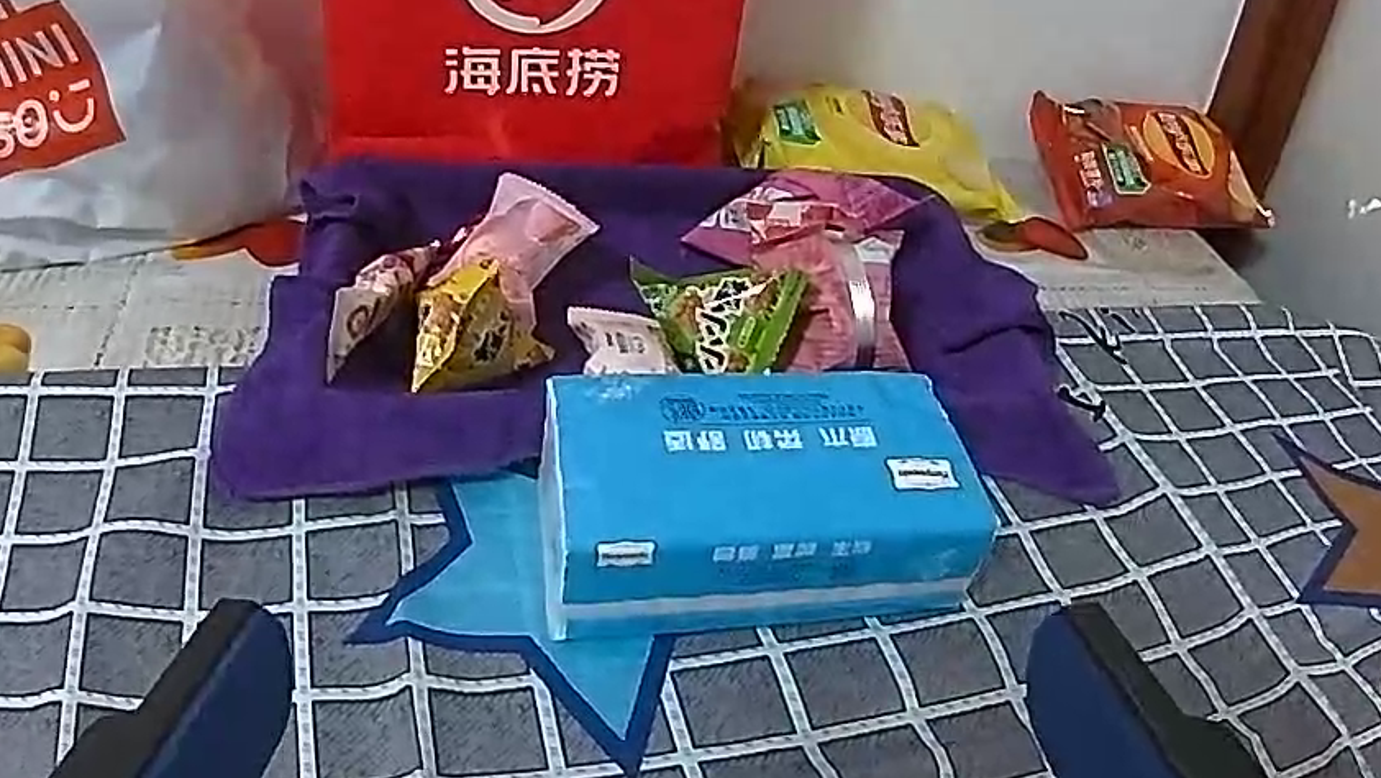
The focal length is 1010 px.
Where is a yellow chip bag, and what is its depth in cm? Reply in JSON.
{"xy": [819, 127], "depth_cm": 61.7}
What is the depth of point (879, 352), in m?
0.449
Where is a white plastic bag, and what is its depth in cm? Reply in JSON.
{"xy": [25, 0], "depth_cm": 39.7}
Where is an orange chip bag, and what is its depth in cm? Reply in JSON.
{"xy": [1129, 164], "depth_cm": 66.4}
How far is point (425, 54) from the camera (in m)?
0.518
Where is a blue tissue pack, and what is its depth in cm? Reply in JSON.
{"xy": [691, 498], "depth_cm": 33.5}
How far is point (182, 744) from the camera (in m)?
0.083
